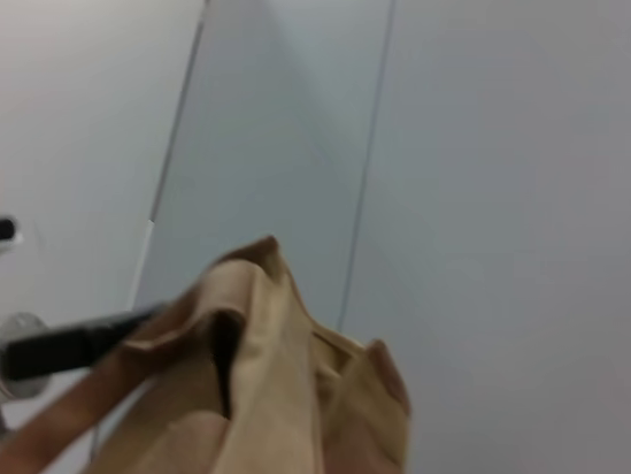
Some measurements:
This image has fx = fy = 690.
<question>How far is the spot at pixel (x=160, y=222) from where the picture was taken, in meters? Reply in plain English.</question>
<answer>1.073 m.</answer>
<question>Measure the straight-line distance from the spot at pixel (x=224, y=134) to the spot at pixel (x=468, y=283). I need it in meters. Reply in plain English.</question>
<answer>About 0.472 m apart.</answer>
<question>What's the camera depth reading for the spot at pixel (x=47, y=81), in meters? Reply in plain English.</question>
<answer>The depth is 0.945 m.</answer>
